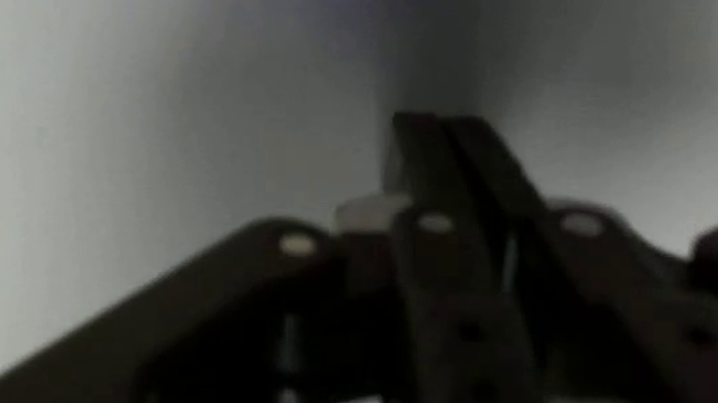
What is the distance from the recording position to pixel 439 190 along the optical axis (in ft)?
0.47

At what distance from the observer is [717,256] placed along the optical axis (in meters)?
0.13

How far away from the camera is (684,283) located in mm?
128

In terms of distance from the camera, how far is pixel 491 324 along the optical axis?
103 mm

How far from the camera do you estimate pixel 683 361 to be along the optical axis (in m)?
0.10

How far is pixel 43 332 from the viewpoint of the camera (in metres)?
0.19

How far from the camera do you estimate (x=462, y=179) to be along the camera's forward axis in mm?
146

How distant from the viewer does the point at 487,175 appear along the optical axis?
0.503ft

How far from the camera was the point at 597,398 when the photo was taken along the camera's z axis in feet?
0.38

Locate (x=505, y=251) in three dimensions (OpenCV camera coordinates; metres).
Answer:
(0.020, 0.007, 0.143)

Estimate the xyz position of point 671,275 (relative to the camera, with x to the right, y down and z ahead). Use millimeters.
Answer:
(38, 9, 127)

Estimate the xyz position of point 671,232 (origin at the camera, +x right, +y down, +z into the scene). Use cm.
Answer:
(6.1, 0.6, 20.6)
